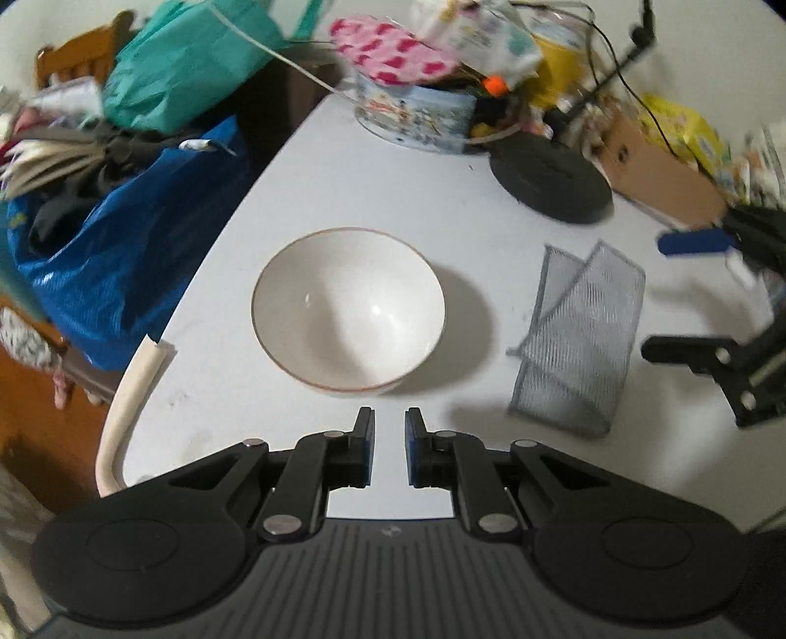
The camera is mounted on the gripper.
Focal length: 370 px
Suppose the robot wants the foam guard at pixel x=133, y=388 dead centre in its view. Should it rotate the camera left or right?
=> left
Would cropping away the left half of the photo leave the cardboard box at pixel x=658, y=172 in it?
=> yes
